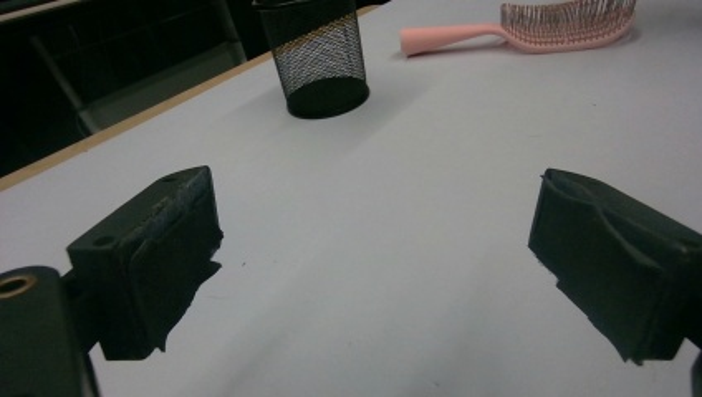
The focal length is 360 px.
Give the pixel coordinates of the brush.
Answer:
(537, 22)

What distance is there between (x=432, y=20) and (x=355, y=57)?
0.879ft

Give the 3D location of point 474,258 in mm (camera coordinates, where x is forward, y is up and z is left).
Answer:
(175, -30, -61)

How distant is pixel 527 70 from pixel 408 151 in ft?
0.551

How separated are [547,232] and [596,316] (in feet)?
0.069

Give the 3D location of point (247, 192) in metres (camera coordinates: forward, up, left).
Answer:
(0.255, 0.004, 0.072)

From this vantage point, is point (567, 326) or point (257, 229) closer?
point (567, 326)

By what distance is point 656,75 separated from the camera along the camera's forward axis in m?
0.286

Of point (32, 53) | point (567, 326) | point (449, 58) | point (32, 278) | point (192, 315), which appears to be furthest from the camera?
point (32, 53)

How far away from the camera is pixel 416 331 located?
0.151 meters

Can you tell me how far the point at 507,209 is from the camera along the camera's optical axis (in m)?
0.198

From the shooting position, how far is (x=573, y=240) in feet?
0.260

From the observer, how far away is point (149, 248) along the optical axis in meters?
0.069

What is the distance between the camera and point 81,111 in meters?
1.371

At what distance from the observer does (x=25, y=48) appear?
1205mm

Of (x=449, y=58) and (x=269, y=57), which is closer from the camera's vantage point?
(x=449, y=58)

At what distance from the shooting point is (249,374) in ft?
0.490

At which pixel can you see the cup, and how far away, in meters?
(320, 57), 0.303 meters

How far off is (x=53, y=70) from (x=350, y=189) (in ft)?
5.083
